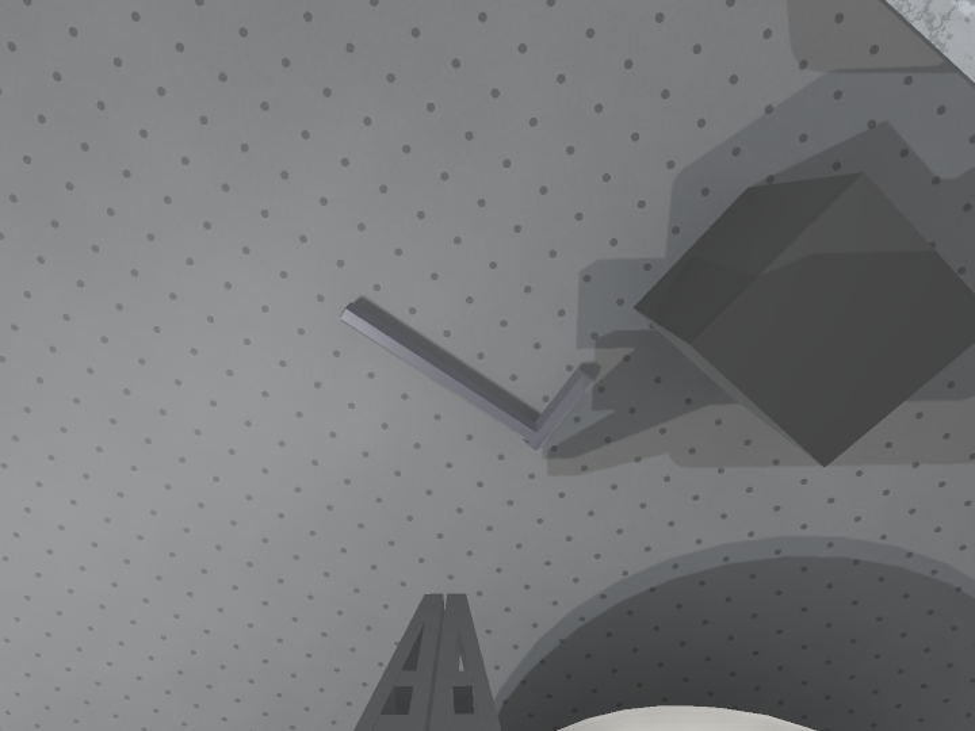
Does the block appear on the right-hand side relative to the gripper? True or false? true
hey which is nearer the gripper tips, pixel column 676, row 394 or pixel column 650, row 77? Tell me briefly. Looks like pixel column 676, row 394.
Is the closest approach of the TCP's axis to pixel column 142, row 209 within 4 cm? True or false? false
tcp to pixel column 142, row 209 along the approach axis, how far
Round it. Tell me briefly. Roughly 3 cm ahead of the tips.
